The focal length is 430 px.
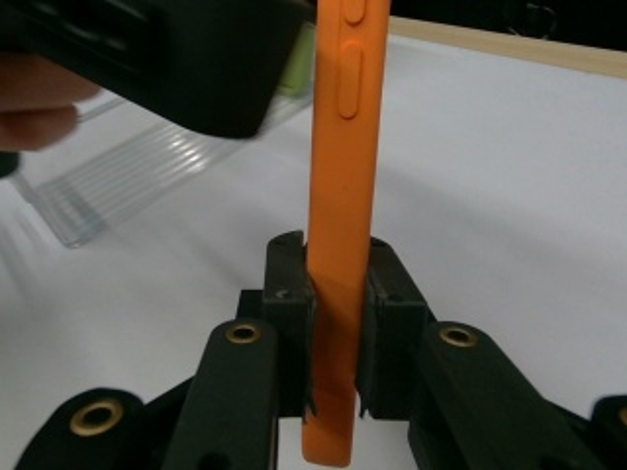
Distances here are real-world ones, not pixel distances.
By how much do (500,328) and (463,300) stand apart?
20mm

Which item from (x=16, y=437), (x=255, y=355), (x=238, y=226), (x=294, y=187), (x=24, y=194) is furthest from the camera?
(x=24, y=194)

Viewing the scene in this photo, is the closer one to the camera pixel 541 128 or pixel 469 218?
pixel 469 218

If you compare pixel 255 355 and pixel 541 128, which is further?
pixel 541 128

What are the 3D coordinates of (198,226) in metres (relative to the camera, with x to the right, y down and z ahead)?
(-0.073, -0.006, 0.266)

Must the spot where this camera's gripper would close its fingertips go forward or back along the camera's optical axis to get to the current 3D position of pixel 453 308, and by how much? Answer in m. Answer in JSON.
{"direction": "forward", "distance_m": 0.090}

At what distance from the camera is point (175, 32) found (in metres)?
0.060

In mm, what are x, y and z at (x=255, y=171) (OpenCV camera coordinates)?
(-41, -45, 301)

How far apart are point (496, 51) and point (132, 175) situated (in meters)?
0.351

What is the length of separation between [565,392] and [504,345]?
0.027 meters

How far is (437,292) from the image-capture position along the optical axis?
0.210m

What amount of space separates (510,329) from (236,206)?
6.72 inches

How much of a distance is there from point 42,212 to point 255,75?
30.1 cm

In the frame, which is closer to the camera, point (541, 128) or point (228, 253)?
point (228, 253)

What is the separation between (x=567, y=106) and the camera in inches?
12.21

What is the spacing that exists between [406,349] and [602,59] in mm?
437

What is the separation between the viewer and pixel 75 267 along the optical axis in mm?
253

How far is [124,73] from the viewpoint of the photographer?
6.6 centimetres

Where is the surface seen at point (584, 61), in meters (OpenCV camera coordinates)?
(0.242, -0.155, 0.396)

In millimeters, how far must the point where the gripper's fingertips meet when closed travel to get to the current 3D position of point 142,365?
133

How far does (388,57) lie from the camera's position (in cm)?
40.8

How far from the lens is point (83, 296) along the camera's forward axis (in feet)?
0.772

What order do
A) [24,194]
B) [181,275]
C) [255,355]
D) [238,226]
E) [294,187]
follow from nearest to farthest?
[255,355], [181,275], [238,226], [294,187], [24,194]

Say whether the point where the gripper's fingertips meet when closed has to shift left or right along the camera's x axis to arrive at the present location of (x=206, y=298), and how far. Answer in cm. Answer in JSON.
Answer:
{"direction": "left", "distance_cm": 5.8}

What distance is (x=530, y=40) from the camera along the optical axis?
438 mm

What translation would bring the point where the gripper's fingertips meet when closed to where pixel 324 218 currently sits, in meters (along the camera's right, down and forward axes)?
(0.001, -0.009, -0.039)

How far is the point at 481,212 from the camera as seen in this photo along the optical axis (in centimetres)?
24.6
